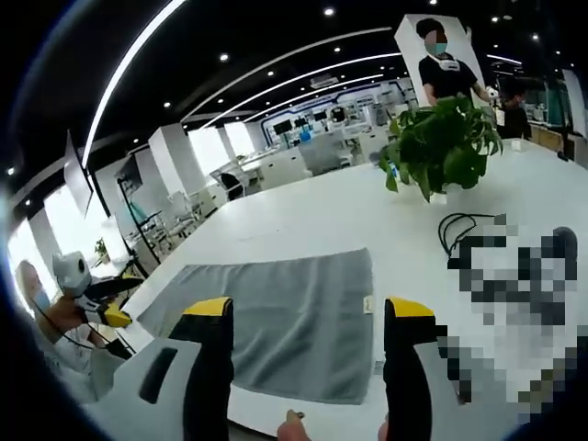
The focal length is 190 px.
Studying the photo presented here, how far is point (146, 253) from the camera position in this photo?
6.044 ft

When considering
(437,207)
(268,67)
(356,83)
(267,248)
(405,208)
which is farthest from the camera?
(356,83)

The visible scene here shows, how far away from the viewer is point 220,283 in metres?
0.508

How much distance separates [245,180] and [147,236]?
68.59 inches

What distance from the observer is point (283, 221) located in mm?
750

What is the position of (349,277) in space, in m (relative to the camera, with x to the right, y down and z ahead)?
(0.096, 0.131, 0.387)

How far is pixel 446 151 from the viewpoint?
334 millimetres

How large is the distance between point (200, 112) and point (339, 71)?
14.718 feet

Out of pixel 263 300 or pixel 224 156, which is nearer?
pixel 263 300

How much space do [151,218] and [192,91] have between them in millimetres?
3122

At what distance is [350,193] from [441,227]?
425 mm

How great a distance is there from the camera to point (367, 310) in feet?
0.979

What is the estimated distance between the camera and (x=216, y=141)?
5.784 m

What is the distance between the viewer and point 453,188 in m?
0.392

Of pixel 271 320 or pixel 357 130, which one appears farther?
pixel 357 130

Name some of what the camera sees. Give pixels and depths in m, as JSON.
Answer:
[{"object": "towel", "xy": [276, 317], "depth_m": 0.350}]

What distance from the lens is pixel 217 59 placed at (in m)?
2.426

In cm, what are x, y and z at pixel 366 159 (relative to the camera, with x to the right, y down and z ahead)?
(88.3, -78.3, 258.5)
